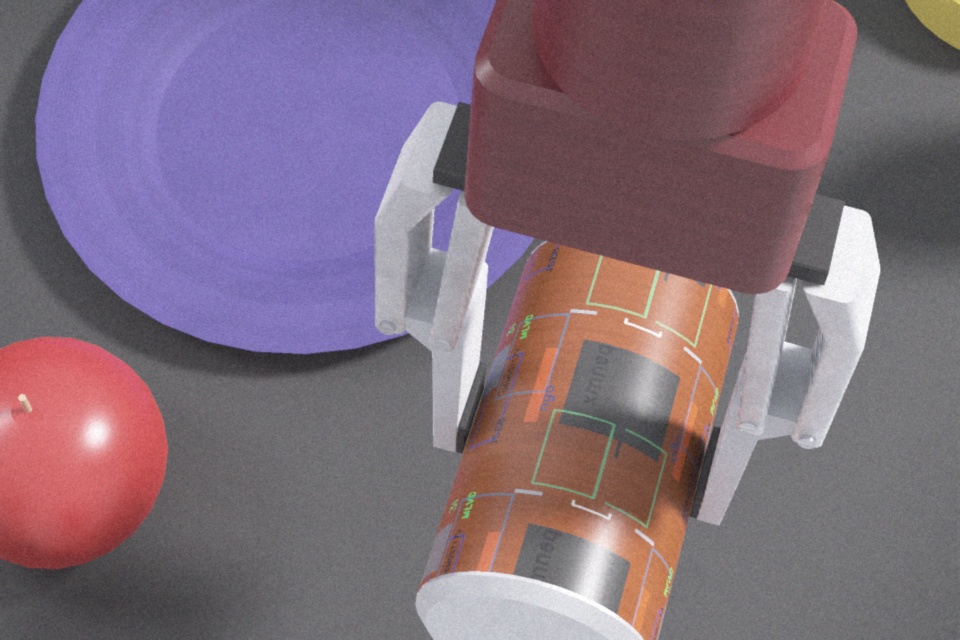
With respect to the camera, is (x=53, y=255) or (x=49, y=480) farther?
(x=53, y=255)

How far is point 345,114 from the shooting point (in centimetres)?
81.7

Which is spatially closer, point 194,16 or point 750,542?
point 750,542

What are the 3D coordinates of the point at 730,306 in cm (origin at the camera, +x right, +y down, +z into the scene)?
(7.3, -0.4, 57.2)

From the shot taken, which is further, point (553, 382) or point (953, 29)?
point (953, 29)

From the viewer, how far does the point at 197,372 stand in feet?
2.523

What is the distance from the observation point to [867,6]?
84.6 cm

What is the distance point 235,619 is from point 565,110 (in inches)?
14.92

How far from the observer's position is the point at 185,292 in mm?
769

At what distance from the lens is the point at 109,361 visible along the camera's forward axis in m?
0.702

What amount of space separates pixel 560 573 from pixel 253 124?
0.362m

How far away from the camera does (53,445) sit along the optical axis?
0.674 metres

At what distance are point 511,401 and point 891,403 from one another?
0.884ft

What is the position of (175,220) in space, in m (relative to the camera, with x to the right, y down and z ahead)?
(-0.123, -0.040, 0.792)

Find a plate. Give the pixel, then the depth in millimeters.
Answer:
[249,155], 808 millimeters

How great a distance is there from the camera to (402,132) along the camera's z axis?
0.813 meters

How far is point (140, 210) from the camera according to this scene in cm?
79.0

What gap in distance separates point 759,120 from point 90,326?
1.458 feet
